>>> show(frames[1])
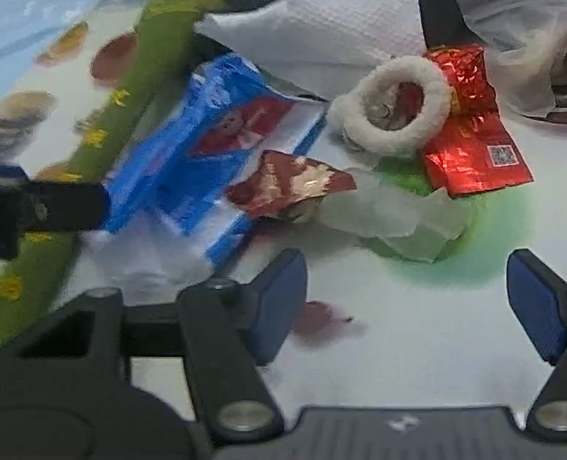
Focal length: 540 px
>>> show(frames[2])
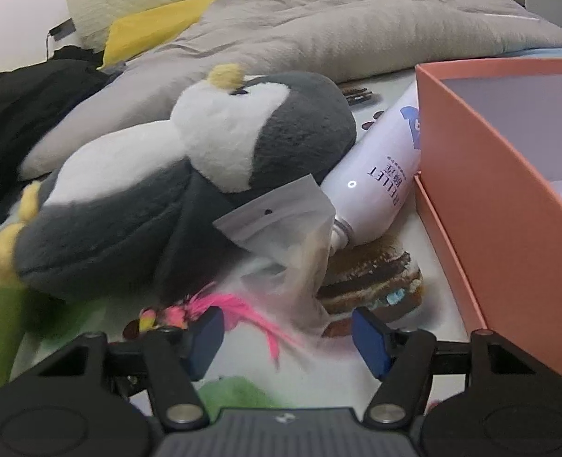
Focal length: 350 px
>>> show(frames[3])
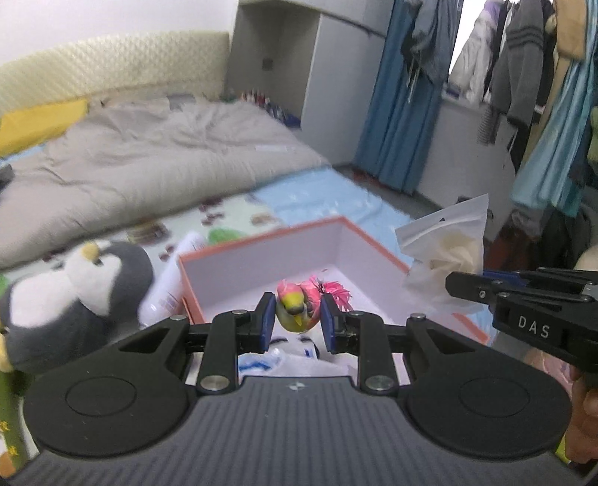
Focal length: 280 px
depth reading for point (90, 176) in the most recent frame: 58.0 centimetres
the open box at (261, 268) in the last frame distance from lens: 46.4 centimetres
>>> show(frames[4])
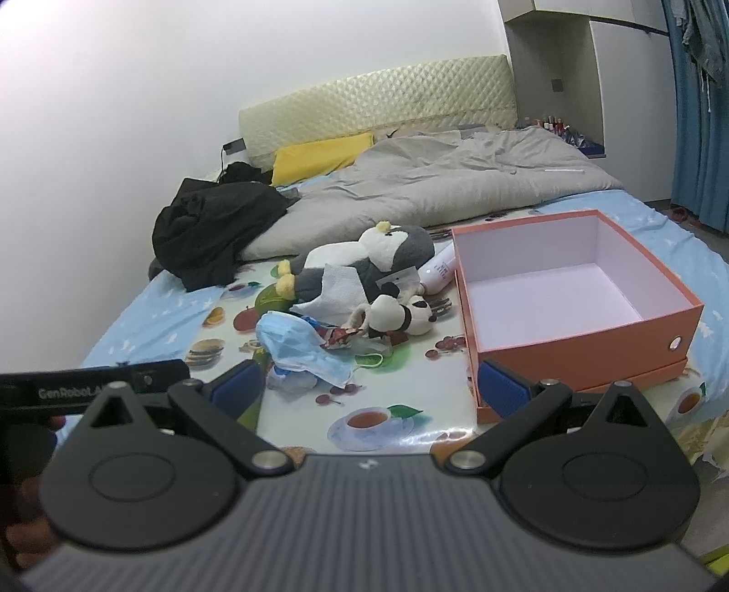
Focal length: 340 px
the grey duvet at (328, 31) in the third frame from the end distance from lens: 43.8 centimetres
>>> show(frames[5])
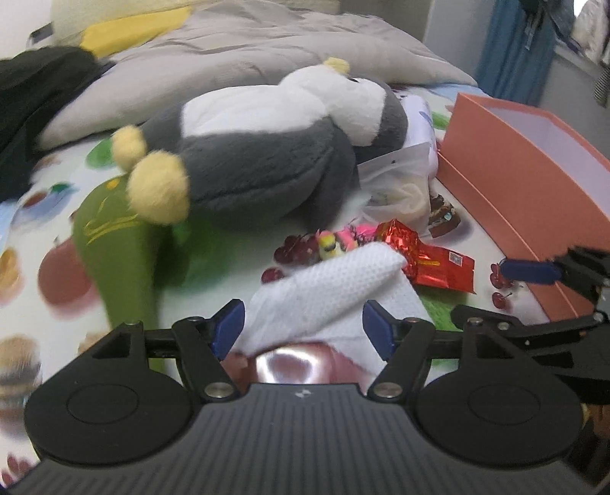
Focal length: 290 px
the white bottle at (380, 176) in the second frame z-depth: 22.8 centimetres
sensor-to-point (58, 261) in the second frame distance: 19.3 centimetres
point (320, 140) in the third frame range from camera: 209.2 centimetres
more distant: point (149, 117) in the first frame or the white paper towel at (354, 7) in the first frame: point (149, 117) in the first frame
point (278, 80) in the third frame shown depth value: 191.6 centimetres
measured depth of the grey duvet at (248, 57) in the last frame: 41.6 centimetres
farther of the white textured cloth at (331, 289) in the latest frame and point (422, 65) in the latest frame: point (422, 65) in the latest frame
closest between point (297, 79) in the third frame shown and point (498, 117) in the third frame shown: point (498, 117) in the third frame shown
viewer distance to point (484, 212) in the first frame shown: 25.0 centimetres
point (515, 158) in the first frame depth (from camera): 26.5 centimetres
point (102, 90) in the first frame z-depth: 43.3 centimetres
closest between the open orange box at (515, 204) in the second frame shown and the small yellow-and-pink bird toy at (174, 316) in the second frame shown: the open orange box
